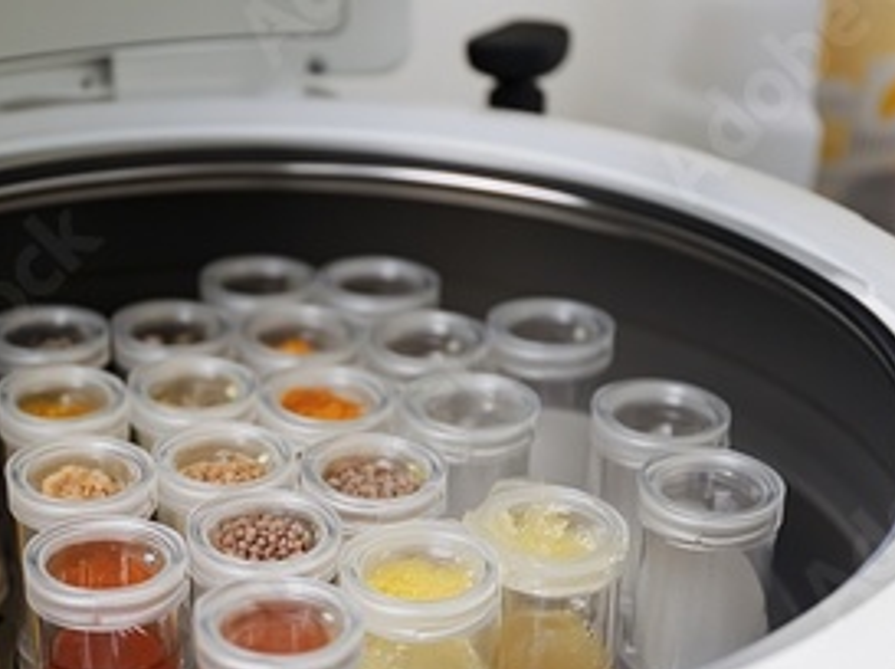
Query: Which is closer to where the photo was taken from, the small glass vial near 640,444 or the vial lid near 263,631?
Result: The vial lid, it seems.
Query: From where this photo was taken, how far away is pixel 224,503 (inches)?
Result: Around 25.0 inches.
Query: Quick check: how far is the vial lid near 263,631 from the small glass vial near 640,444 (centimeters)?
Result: Roughly 14.1 centimeters.
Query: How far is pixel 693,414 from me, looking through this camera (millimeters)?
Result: Close to 696 millimeters.
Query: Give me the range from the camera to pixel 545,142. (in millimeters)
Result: 731 millimeters.
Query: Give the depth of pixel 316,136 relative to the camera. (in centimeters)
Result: Pixel 316,136 sits about 74.3 centimeters away.
